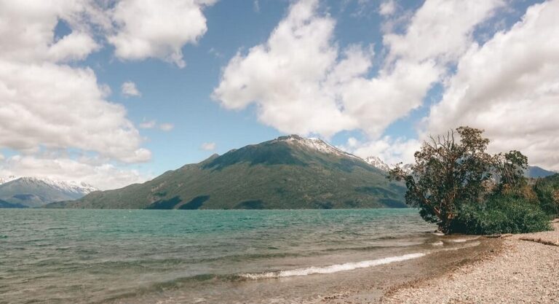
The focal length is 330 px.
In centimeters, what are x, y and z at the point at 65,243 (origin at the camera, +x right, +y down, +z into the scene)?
(-3535, 1518, 5453)

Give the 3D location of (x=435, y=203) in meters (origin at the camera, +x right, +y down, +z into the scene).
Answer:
(31.92, 10.42, 67.38)

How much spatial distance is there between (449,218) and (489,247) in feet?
81.3

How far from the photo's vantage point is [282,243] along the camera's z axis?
52.8 meters

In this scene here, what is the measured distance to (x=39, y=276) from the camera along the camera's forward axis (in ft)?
97.6

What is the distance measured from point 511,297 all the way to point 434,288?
457cm

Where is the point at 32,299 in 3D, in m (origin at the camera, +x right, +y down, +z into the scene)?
(-17.06, 10.15, 22.75)

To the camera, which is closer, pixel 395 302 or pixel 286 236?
pixel 395 302

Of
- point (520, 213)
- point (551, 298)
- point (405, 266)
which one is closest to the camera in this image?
point (551, 298)

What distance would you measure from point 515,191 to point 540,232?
2213 cm

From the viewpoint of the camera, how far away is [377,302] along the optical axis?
1928 cm

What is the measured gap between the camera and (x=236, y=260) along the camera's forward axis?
37.2 m

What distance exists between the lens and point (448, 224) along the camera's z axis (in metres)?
64.4

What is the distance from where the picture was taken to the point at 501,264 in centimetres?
2784

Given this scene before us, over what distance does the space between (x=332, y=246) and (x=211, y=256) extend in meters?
18.2

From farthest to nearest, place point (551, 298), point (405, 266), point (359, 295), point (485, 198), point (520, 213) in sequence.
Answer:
point (485, 198), point (520, 213), point (405, 266), point (359, 295), point (551, 298)

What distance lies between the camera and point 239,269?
32156 millimetres

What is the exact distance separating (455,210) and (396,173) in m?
13.0

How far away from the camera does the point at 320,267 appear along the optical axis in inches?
1241

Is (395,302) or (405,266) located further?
(405,266)

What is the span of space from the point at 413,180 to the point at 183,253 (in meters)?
48.3

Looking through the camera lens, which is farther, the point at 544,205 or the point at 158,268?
the point at 544,205

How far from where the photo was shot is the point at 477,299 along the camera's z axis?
17.6 metres
